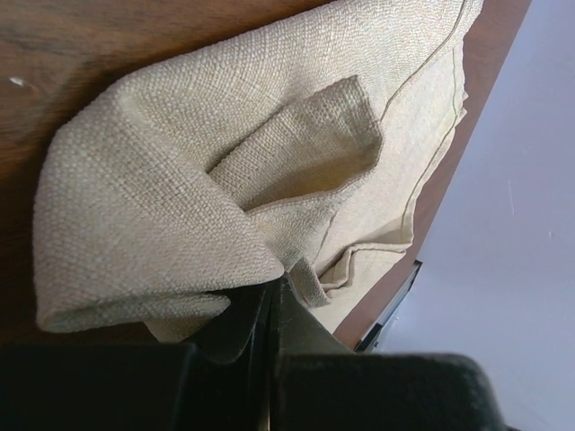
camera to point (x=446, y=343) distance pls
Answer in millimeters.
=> 752mm
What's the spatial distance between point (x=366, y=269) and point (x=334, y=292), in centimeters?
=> 5.6cm
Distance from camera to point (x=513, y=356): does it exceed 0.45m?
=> Yes
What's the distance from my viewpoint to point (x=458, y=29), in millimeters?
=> 202mm
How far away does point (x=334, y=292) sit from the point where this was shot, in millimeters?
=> 224mm
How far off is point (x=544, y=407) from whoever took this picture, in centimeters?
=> 67.0cm
